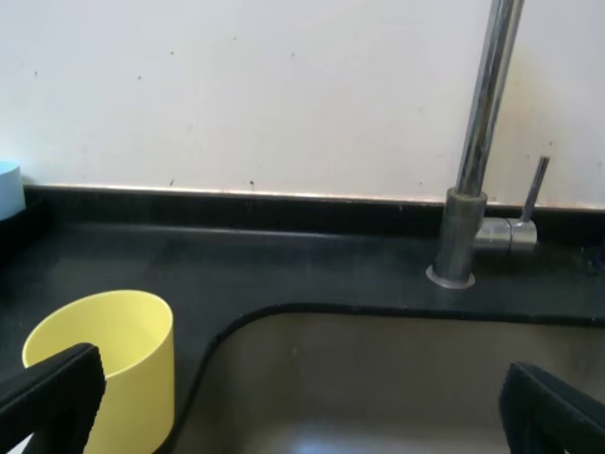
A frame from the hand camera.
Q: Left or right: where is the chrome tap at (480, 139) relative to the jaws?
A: Right
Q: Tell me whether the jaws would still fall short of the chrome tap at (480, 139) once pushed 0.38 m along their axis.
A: No
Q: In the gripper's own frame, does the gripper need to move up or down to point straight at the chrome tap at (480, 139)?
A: Down
